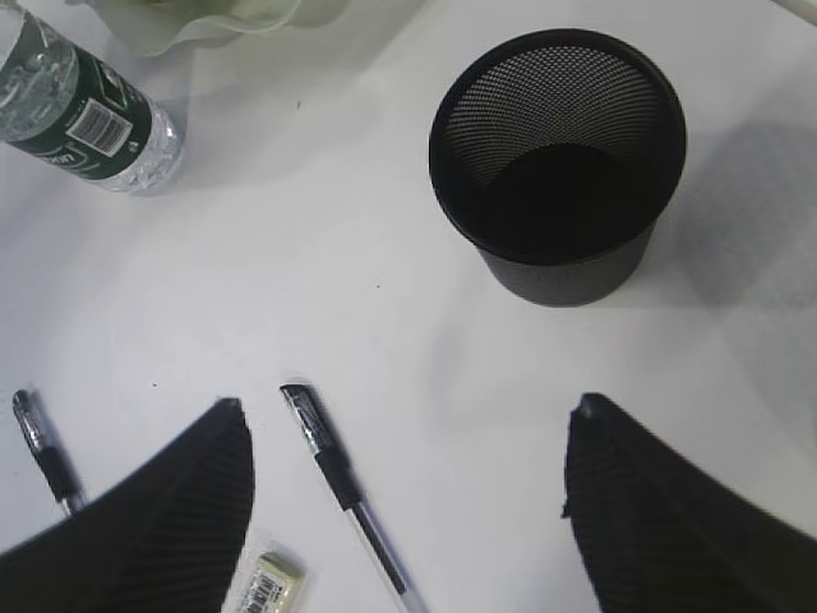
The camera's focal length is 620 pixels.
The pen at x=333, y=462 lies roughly twenty centimetres from the fingertips.
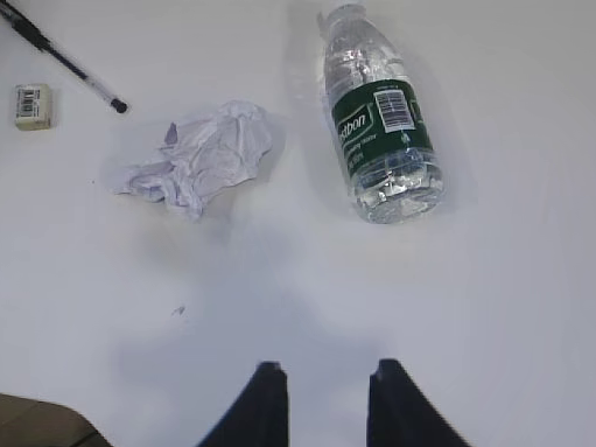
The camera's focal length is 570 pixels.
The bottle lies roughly twenty-eight centimetres from the fingertips.
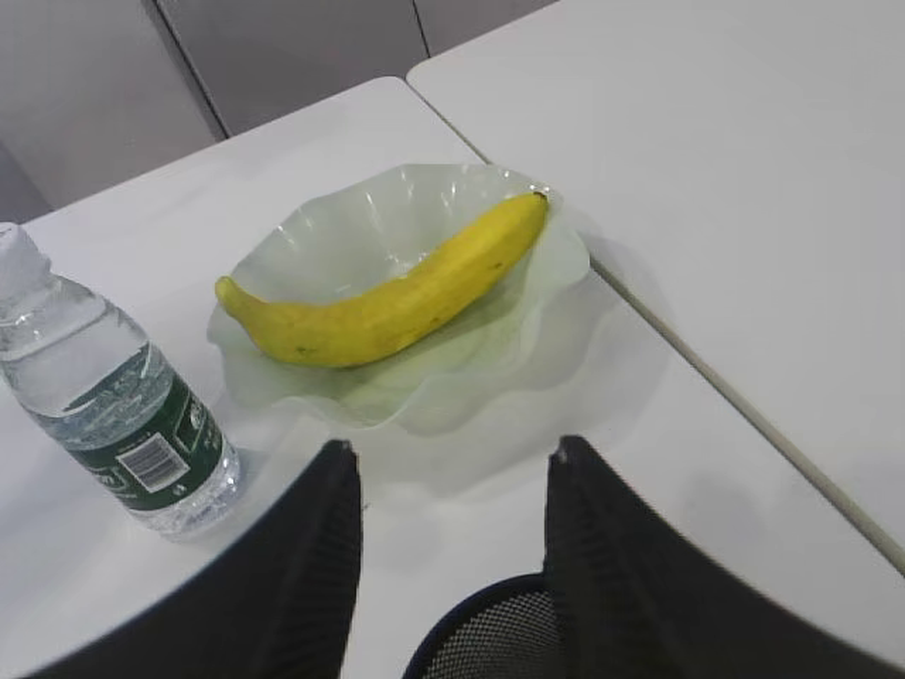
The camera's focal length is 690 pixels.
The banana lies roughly twenty-nine centimetres from the fingertips.
